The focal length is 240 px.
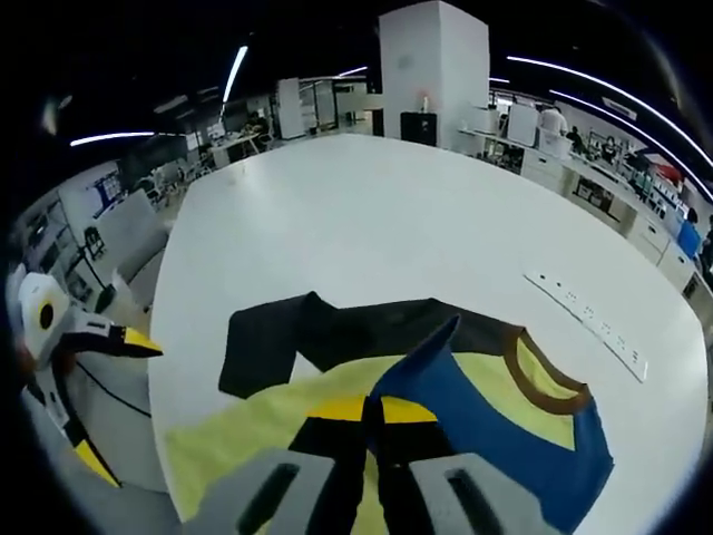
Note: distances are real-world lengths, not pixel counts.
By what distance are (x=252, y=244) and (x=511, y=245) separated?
495 millimetres

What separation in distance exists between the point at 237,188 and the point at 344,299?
699mm

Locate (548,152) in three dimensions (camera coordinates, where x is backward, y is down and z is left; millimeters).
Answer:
(-1305, -1142, -1535)

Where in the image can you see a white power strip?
[586, 323]

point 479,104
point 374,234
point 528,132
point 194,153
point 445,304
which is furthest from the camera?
point 194,153

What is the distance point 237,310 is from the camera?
0.29m

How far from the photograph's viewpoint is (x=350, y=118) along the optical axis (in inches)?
186.13

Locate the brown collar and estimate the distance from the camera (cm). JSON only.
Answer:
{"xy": [545, 385], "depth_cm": 18.6}

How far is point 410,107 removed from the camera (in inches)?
78.90

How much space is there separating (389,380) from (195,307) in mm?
340

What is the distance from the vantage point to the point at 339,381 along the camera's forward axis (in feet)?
0.70

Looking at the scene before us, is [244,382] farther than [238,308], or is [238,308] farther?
[238,308]

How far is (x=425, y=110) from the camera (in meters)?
1.89

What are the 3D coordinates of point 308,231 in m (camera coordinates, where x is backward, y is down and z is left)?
(-0.430, -0.105, 0.114)

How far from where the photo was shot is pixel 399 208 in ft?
1.57

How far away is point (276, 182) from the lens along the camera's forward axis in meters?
0.69

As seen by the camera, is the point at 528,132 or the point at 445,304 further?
the point at 528,132

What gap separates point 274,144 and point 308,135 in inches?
35.28

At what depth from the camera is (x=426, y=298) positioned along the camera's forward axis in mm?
295
